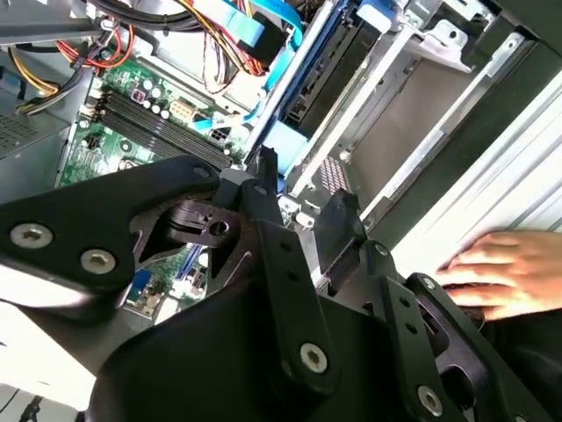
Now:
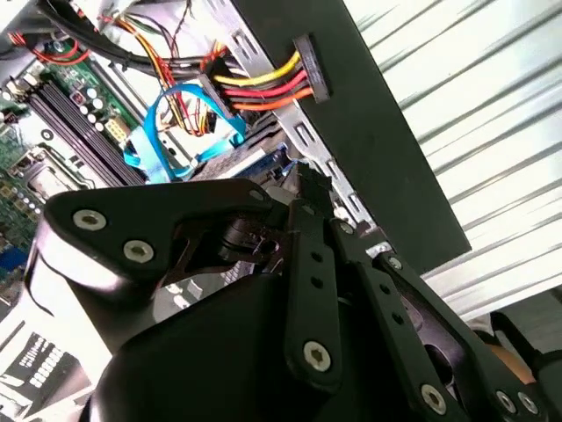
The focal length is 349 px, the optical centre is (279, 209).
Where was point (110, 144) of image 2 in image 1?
[180, 129]
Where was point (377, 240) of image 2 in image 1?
[502, 36]
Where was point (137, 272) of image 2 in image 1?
on the gripper
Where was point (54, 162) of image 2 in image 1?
hidden
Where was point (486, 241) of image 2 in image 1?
out of view
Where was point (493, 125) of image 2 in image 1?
out of view
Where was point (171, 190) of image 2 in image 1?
on the gripper
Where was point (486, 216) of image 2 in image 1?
out of view
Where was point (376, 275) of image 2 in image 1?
on the gripper
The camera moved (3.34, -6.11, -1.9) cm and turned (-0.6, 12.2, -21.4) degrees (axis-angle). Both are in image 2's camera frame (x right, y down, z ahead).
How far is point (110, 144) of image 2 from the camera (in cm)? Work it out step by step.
Same point in image 1: (180, 129)
Lens distortion: small
Without the rotation = (180, 129) rotated by (0.6, -12.2, 21.4) degrees = (136, 71)
Disparity in y = 71 - 144 = -73 px
Pixels from centre = 71 - 209 = -138 px
Depth = (focal length · move down - pixels from centre · move ahead) / disparity = (349 · (-6.11) - (-138) · (-1.9)) / (-73) = (-2132.39 - 262.2) / (-73) = -2394.59 / (-73) = 32.8 cm
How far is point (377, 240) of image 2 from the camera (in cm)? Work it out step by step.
Same point in image 1: (502, 36)
Lens distortion: small
Without the rotation = (502, 36) rotated by (0.6, -12.2, 21.4) degrees = (452, 122)
Disparity in y = 122 - 240 = -118 px
Pixels from centre = 122 - 209 = -87 px
Depth = (focal length · move down - pixels from centre · move ahead) / disparity = (349 · (-6.11) - (-87) · (-1.9)) / (-118) = (-2132.39 - 165.3) / (-118) = -2297.69 / (-118) = 19.5 cm
